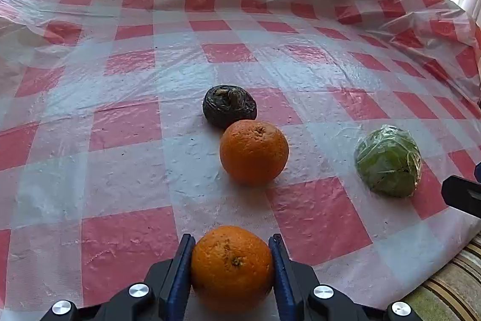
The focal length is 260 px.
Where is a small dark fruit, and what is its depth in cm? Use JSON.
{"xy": [225, 104], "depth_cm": 18.2}
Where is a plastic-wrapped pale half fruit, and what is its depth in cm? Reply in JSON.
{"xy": [388, 157], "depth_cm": 16.0}
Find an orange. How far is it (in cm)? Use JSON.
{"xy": [232, 268], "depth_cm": 9.3}
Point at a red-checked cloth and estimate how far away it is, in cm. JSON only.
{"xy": [56, 146], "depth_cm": 16.8}
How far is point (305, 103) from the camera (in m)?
0.230
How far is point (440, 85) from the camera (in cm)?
35.8
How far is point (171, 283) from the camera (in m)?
0.082
